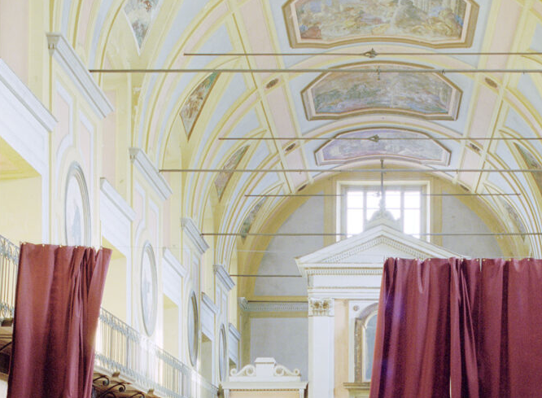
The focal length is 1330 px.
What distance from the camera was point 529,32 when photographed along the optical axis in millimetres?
27404

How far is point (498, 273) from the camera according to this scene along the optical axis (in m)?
13.6

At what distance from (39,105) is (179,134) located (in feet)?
41.4

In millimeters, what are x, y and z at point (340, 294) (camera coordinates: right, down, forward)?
(1828, 2501, 34835)

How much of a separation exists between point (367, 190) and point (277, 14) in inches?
646

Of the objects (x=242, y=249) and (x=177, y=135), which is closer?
(x=177, y=135)

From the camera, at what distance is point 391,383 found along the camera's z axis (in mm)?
13717

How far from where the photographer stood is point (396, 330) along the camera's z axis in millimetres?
13668

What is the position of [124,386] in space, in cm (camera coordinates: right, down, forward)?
(-241, 308, 2210)

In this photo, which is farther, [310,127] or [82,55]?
[310,127]

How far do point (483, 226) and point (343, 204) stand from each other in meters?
4.83

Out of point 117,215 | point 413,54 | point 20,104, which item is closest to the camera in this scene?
point 20,104

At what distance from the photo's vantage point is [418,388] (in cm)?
1363

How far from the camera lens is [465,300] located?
1353 cm

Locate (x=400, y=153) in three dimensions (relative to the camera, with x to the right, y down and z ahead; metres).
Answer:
(4.10, -1.44, 41.84)

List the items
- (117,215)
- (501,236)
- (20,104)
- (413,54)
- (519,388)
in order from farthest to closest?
(501,236), (413,54), (117,215), (20,104), (519,388)

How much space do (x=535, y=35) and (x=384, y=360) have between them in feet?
50.1

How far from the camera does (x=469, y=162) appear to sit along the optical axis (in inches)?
1614

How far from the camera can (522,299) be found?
530 inches

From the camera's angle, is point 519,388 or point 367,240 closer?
point 519,388

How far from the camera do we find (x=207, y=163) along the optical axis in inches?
1336

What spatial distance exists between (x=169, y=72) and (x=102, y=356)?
5.89 meters

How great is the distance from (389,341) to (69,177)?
8.84m
